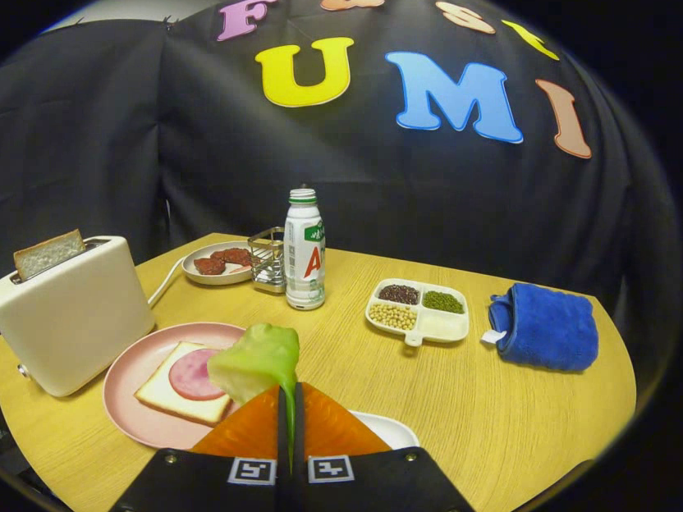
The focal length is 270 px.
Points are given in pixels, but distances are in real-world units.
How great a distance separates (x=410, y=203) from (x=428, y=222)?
0.074 meters

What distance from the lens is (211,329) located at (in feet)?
1.044

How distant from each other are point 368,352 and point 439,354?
0.105 m

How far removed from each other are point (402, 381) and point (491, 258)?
0.498m

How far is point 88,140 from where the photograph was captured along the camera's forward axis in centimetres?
50.7

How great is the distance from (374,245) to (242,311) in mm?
418

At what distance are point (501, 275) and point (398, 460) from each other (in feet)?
2.342

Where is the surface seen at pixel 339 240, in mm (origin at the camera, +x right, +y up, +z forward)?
(-5, 51, 746)

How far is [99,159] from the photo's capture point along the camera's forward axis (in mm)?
572

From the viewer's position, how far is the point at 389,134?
62.7 cm

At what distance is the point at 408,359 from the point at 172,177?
104.4cm

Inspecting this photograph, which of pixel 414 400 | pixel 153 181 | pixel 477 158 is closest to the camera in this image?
pixel 414 400

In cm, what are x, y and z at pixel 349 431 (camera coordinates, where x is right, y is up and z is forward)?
(0.7, -7.9, 8.6)

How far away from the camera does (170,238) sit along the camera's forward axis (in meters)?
0.905

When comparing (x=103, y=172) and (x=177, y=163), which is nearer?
(x=103, y=172)

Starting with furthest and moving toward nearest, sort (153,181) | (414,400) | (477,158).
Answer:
(153,181)
(477,158)
(414,400)

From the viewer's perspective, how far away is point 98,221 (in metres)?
0.618

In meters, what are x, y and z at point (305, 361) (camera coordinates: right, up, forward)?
(-0.044, -0.160, 0.329)

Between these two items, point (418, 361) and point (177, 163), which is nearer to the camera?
point (418, 361)

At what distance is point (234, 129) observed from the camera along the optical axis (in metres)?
0.735

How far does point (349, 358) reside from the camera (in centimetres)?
34.0

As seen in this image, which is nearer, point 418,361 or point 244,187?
point 418,361

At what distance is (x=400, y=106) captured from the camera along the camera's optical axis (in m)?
0.593
